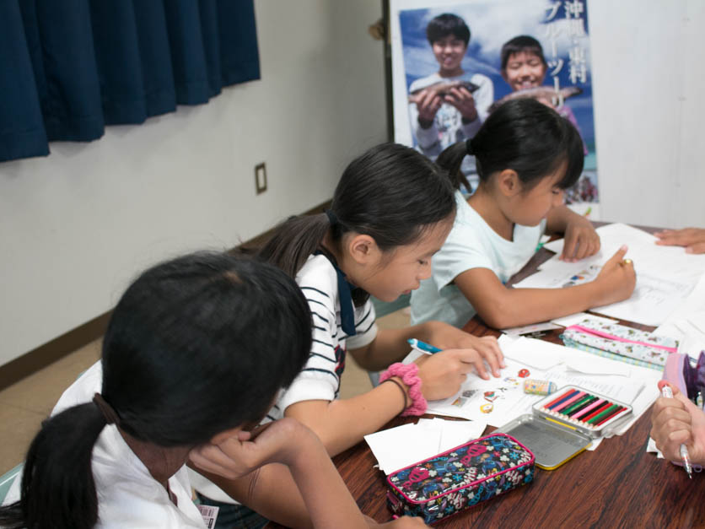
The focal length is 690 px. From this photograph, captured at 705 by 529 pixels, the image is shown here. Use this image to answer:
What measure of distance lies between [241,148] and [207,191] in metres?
0.33

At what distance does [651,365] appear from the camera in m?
1.19

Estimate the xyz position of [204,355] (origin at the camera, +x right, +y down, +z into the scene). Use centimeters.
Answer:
(-15, 9, 70)

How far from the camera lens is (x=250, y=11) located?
3.28 metres

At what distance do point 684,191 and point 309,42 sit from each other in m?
2.17

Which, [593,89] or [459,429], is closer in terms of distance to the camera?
[459,429]

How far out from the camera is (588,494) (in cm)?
89

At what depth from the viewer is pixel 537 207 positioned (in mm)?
1643

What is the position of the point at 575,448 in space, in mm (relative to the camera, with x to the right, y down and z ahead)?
(316, 260, 976)

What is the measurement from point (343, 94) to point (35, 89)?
2.35 m

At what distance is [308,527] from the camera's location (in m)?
0.89

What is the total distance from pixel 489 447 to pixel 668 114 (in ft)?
7.84

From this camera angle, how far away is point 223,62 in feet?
10.8

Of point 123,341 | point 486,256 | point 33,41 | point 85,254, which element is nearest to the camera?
point 123,341

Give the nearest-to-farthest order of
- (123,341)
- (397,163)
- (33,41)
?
1. (123,341)
2. (397,163)
3. (33,41)

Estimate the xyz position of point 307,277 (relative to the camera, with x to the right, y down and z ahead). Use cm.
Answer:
(-8, 2, 118)

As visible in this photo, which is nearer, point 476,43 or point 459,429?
point 459,429

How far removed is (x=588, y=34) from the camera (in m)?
2.48

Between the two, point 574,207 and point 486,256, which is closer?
point 486,256

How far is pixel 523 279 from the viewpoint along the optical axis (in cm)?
161

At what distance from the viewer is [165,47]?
2797 mm

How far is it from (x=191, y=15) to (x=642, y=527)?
267cm

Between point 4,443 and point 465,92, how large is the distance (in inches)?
78.7
